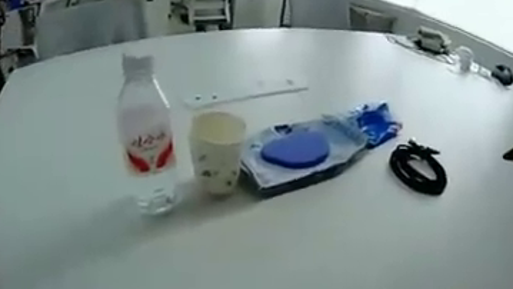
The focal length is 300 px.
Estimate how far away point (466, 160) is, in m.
0.53
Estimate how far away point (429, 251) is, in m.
0.33
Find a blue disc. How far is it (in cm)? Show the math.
Location: (303, 149)
Opposite edges: (262, 150), (329, 150)
Size in pixels = 329 - 262 = 67 px
Physical size ≈ 10.1 cm
Distance = focal length · physical size / size in pixels = 300 · 10.1 / 67 = 45.2 cm
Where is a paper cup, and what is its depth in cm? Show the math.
Location: (217, 132)
Opposite edges: (217, 112), (217, 195)
Size in pixels = 195 - 112 = 83 px
Physical size ≈ 10.1 cm
Distance = focal length · physical size / size in pixels = 300 · 10.1 / 83 = 36.5 cm
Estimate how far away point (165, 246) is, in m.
0.29
